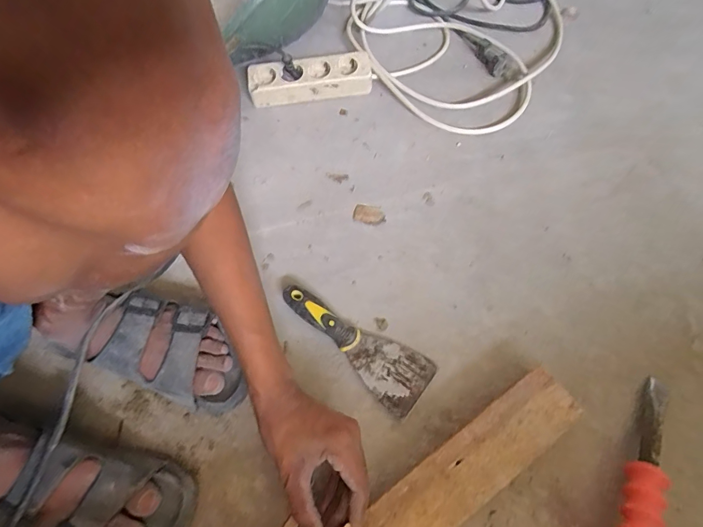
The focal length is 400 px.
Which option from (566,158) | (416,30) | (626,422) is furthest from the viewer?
(416,30)

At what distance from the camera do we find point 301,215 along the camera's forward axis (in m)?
0.57

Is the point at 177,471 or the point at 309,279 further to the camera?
the point at 309,279

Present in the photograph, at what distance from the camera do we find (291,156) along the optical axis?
2.099ft

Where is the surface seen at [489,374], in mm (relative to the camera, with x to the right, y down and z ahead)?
(155, 124, 453)

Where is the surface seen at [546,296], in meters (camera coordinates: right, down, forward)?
(0.238, 0.041, 0.495)

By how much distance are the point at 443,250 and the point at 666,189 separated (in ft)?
1.10

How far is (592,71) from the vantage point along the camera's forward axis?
655mm

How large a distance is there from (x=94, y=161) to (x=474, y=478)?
39.2 centimetres

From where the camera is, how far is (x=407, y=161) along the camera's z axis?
61.0 centimetres

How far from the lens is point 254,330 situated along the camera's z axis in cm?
37.9

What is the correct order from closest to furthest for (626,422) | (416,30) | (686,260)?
(626,422) → (686,260) → (416,30)

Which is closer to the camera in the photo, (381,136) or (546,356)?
(546,356)

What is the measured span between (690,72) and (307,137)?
25.35 inches

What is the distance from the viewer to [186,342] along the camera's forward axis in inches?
17.22

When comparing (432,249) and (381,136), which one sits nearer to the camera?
(432,249)

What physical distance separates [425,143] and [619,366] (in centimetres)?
39.3

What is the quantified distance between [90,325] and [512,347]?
45.4cm

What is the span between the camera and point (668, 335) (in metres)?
0.47

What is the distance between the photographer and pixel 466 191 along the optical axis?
22.68 inches

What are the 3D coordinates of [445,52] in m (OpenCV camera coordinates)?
(0.174, -0.391, 0.745)

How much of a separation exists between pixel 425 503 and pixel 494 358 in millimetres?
175

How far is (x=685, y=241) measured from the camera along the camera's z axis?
520 millimetres
